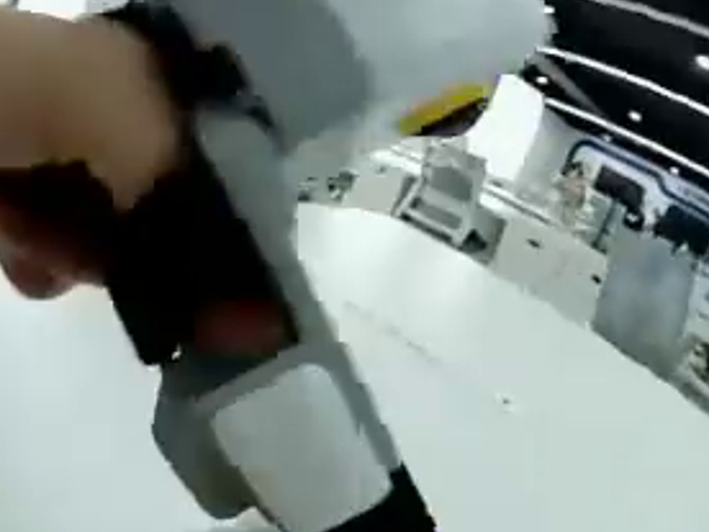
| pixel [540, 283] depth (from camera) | 271.3 cm |
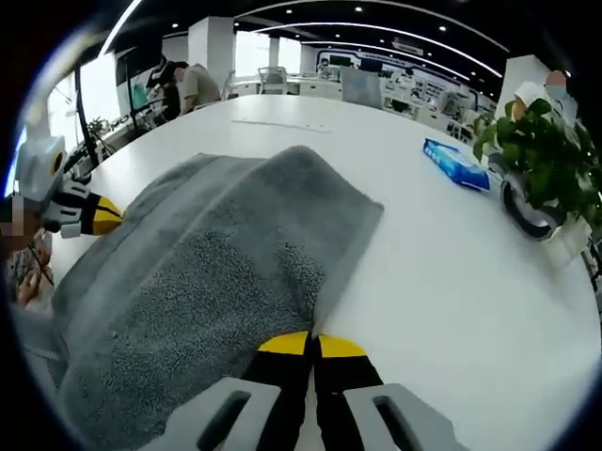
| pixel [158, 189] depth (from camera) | 20.4 cm |
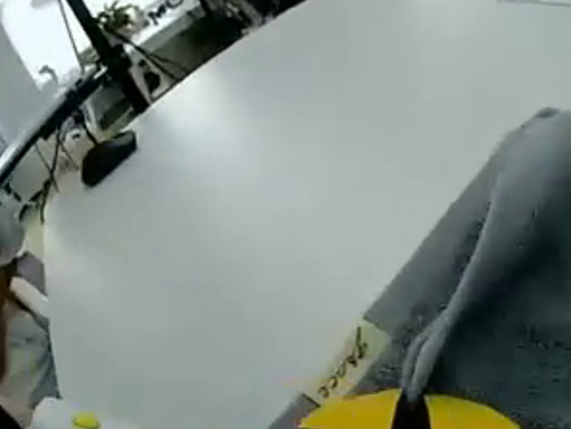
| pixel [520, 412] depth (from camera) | 10.5 cm |
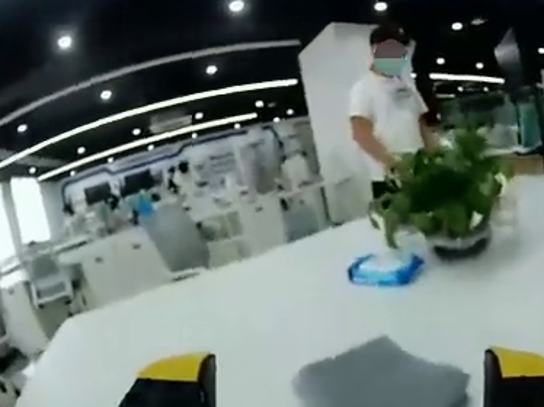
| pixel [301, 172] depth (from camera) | 360.1 cm |
